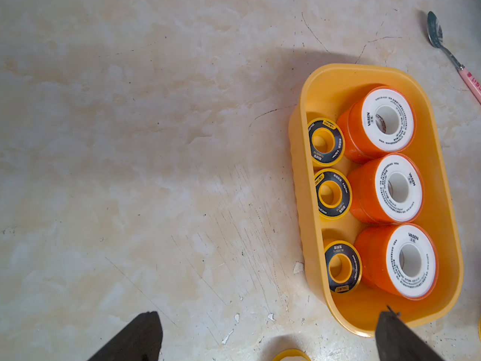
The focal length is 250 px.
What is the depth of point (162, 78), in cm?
26.5
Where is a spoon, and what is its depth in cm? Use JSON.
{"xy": [432, 23], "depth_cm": 37.7}
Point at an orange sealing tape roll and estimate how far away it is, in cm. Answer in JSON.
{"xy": [397, 250], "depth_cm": 25.0}
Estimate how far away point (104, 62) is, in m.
0.252
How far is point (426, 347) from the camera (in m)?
0.076
